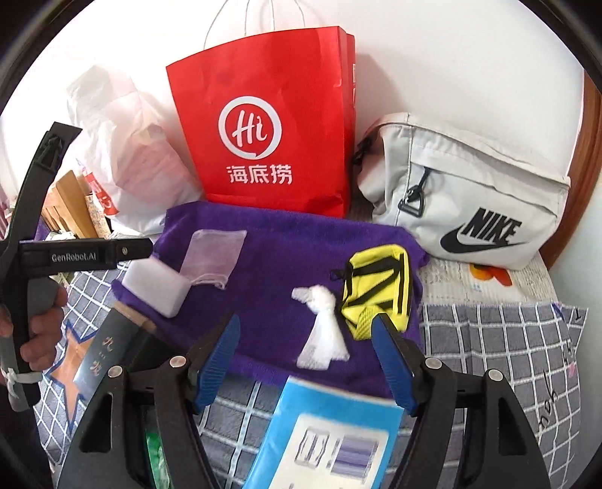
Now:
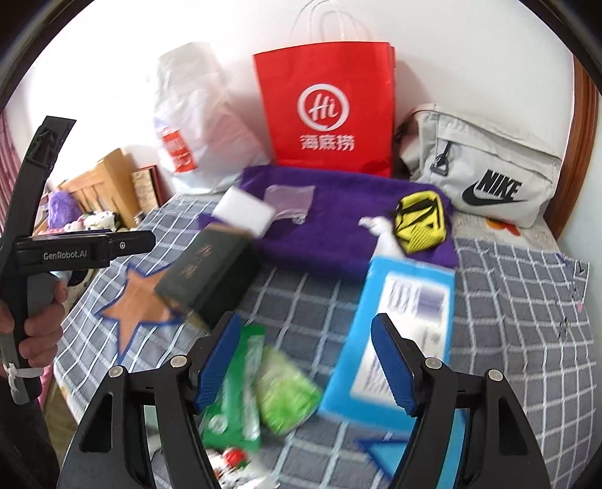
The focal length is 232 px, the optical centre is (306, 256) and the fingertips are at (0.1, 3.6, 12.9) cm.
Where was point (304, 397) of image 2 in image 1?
out of view
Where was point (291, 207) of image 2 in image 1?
[211, 270]
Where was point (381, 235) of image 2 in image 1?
[319, 315]
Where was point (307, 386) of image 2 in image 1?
out of view
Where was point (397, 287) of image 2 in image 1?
[309, 435]
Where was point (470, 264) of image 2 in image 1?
[440, 348]
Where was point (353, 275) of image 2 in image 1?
[272, 381]
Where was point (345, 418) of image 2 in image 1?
out of view
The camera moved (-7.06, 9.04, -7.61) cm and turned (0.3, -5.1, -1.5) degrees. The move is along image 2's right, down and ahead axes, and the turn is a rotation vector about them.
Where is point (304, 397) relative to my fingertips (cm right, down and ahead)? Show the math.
Match in image 1: out of view, so can't triangulate
Estimated depth ≈ 16.7 cm
Right of the camera ≈ -0.2 cm
Down from the camera ≈ 11.7 cm
Offset = (right, down, depth) − fingertips = (-0.2, 11.7, 16.7) − (0.1, 3.6, 12.9) = (-0.3, 8.1, 3.8) cm
Would closing now pinch that exact spot? no
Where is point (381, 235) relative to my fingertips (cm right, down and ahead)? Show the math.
Match in image 1: (319, 315)
Lens distortion: small
With the camera's turn undone = (319, 315) rotated by (-0.3, 5.1, 1.5) degrees = (338, 317)
Disparity in y = 317 − 235 = 82 px
Pixels from centre = 317 − 256 = 61 px
Depth = (focal length × move down − pixels from centre × move ahead) ÷ disparity = (232 × 9.04 − 61 × (-7.61)) ÷ 82 = (2097.28 − (-464.21)) ÷ 82 = 2561.49 ÷ 82 = 31.2 cm
Right of the camera ≈ 10.5 cm
Down from the camera ≈ -2.8 cm
Offset = (right, down, depth) − fingertips = (10.5, -2.8, 31.2) − (0.1, 3.6, 12.9) = (10.4, -6.4, 18.3) cm
Would closing now pinch that exact spot? no
